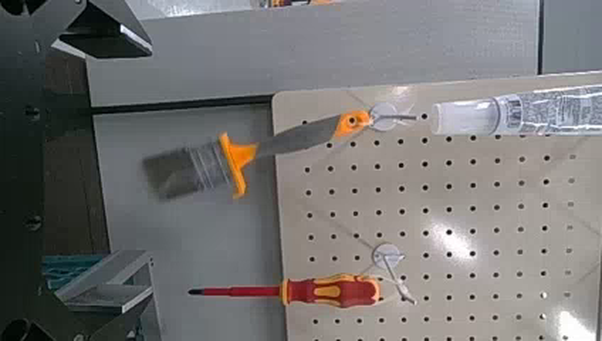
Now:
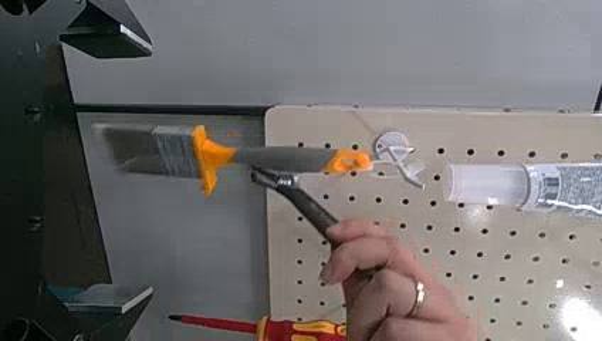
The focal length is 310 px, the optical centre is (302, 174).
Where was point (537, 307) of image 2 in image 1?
[531, 254]
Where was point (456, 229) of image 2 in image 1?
[448, 186]
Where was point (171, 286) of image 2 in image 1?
[180, 289]
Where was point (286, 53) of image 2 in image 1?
[285, 50]
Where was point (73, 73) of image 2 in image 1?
[94, 83]
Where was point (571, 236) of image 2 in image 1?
[545, 181]
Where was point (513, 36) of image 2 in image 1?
[465, 24]
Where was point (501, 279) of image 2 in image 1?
[496, 230]
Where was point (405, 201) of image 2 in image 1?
[401, 164]
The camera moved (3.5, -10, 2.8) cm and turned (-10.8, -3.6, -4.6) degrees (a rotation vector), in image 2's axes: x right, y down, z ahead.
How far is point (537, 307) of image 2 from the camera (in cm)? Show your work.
Same point in image 1: (531, 254)
Lens distortion: small
With the camera's turn undone = (531, 254) rotated by (10.8, 3.6, 4.6) degrees = (548, 215)
Shift in y = 215 - 307 = -92 px
Pixels from centre = 215 - 174 = 41 px
Depth = (focal length * move down - pixels from centre * move ahead) / shift = (310 * (-10) - 41 * 2.8) / (-92) = (-3100 - 114.8) / (-92) = -3214.8 / (-92) = 34.9 cm
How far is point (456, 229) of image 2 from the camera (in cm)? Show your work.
Same point in image 1: (448, 186)
Lens distortion: small
With the camera's turn undone = (448, 186) rotated by (10.8, 3.6, 4.6) degrees = (475, 140)
Shift in y = 140 - 229 = -89 px
Pixels from centre = 140 - 174 = -34 px
Depth = (focal length * move down - pixels from centre * move ahead) / shift = (310 * (-10) - (-34) * 2.8) / (-89) = (-3100 - (-95.2)) / (-89) = -3004.8 / (-89) = 33.8 cm
